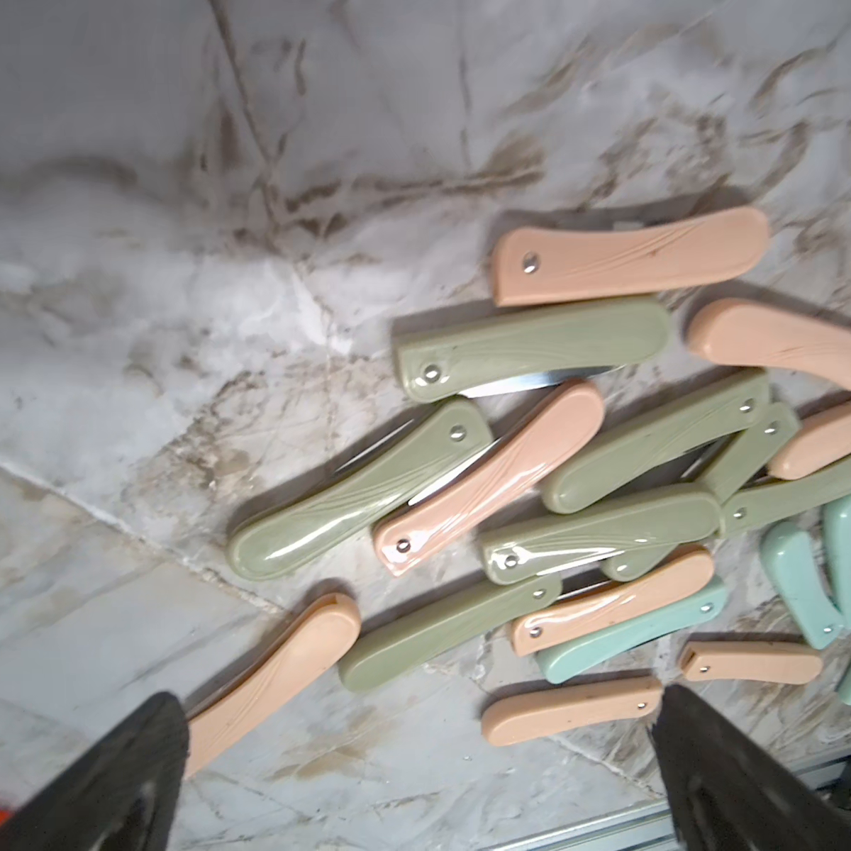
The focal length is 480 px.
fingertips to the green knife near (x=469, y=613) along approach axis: 8.1 cm.
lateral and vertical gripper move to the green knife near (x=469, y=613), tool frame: 2.0 cm to the right, then 5.7 cm down.
